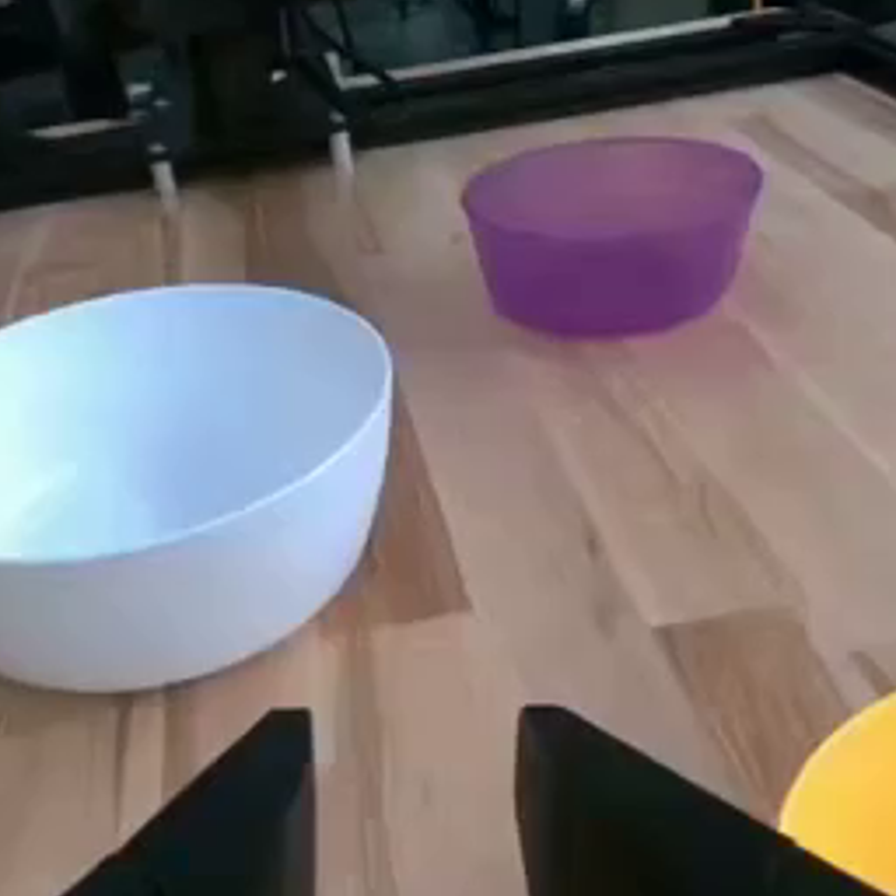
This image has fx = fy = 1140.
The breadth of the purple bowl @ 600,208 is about 101 mm.
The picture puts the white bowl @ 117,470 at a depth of 386 mm.
